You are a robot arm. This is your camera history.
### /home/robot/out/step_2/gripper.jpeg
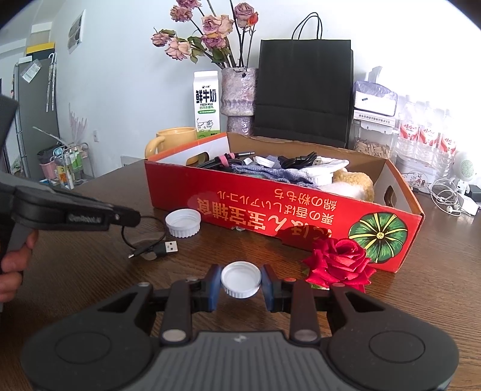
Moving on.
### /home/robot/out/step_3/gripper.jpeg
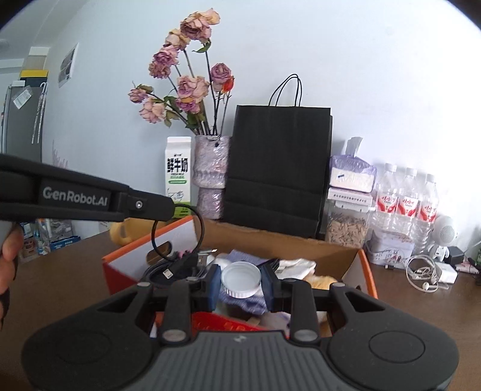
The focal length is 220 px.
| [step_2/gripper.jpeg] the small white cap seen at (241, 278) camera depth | 13.1 cm |
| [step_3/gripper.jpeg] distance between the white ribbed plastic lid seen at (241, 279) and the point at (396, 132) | 58.0 cm |
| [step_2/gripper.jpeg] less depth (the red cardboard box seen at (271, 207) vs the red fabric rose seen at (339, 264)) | the red fabric rose |
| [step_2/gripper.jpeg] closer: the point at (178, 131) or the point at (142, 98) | the point at (178, 131) |
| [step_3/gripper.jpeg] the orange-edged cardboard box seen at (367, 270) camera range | 26.7 cm |
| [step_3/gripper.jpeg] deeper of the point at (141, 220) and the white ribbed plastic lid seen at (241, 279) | the point at (141, 220) |
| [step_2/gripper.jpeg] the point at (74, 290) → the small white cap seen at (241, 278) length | 16.9 cm |
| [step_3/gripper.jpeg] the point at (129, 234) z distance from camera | 43.1 cm |
